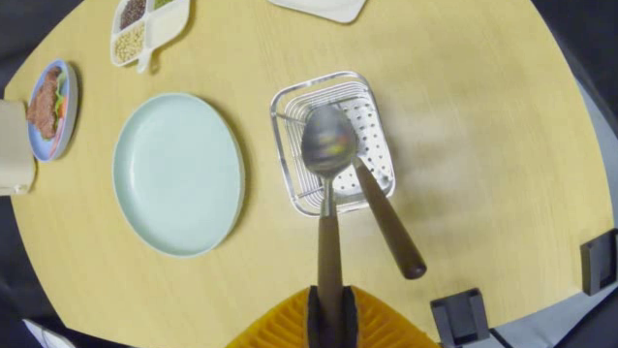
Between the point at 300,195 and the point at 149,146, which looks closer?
the point at 300,195

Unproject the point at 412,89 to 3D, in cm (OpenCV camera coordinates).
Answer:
(9.6, -9.0, 27.1)

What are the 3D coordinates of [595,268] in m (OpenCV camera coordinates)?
(0.288, 0.123, 0.201)

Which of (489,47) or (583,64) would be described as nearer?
(489,47)

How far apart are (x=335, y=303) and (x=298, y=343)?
32 millimetres

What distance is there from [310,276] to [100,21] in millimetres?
595

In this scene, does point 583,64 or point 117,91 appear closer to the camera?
point 117,91

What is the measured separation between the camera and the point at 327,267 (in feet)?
0.46

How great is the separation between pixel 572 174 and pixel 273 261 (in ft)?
1.08

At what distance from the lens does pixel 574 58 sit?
0.60 m

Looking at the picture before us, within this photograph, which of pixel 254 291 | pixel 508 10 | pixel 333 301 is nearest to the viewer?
pixel 333 301

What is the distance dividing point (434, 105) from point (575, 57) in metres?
0.80

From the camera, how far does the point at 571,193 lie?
226mm

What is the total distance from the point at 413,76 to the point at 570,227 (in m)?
0.24

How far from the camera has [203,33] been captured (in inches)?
13.49

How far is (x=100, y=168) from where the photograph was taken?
405mm

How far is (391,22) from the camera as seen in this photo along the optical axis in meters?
0.27

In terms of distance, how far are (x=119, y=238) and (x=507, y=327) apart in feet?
4.38

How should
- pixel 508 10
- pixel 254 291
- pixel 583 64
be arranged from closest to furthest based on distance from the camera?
pixel 508 10 → pixel 254 291 → pixel 583 64

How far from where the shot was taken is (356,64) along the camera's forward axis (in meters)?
0.29

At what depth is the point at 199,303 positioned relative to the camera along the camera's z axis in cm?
35.9

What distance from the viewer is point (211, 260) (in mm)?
348

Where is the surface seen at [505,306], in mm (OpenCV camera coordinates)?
(198, 166, 250)
